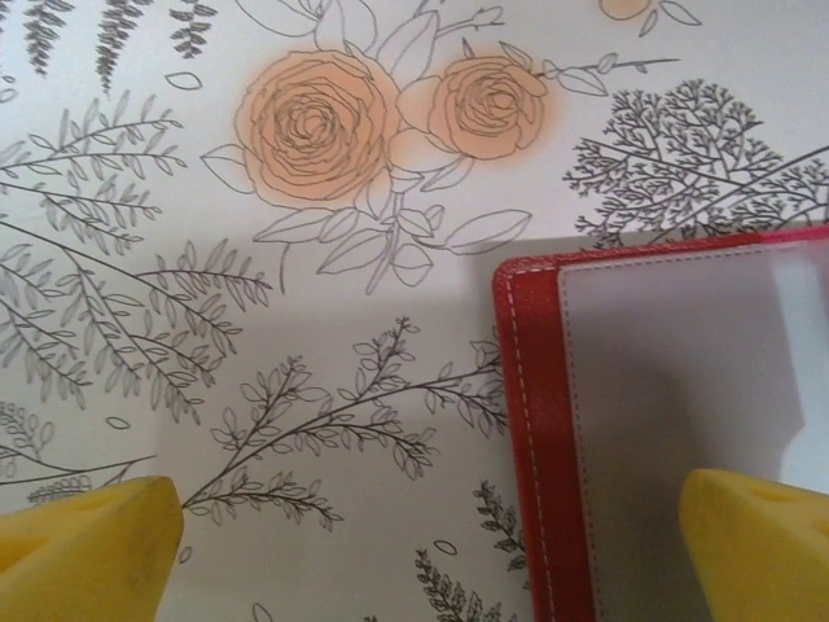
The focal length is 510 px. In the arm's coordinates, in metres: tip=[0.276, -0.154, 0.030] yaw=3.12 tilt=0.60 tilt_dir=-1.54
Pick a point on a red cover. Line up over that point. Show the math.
Red cover: at (525, 284)
Spot straight below the gripper: (430, 479)
Gap right in the image ≈ 0.020 m
Gap up in the image ≈ 0.040 m
Image right, in the arm's axes = (cos(yaw), sin(yaw)) = (cos(3.12), sin(3.12)) = (-1.000, 0.022)
Image up, in the arm's axes = (-sin(yaw), cos(yaw)) = (-0.022, -1.000)
Move = gap right * image right + gap up * image up = 0.020 * (-1.000, 0.022) + 0.040 * (-0.022, -1.000) = (-0.021, -0.040) m
Target = tip + move = (0.276, -0.154) + (-0.021, -0.040) = (0.255, -0.194) m
Distance to move = sqrt((-0.021)^2 + (-0.040)^2) = 0.045 m
Lined up already (within 0.02 m)? 0.045 >= 0.02, so no
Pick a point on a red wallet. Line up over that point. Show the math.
Red wallet: at (602, 459)
Spot straight below the gripper: (430, 479)
Gap right in the image ≈ 0.035 m
Gap up in the image ≈ 0.005 m
Image right, in the arm's axes = (cos(yaw), sin(yaw)) = (cos(3.12), sin(3.12)) = (-1.000, 0.022)
Image up, in the arm's axes = (-sin(yaw), cos(yaw)) = (-0.022, -1.000)
Move = gap right * image right + gap up * image up = 0.035 * (-1.000, 0.022) + 0.005 * (-0.022, -1.000) = (-0.035, -0.004) m
Target = tip + move = (0.276, -0.154) + (-0.035, -0.004) = (0.241, -0.158) m
Distance to move = sqrt((-0.035)^2 + (-0.004)^2) = 0.035 m
Lined up already (within 0.02 m)? 0.035 >= 0.02, so no
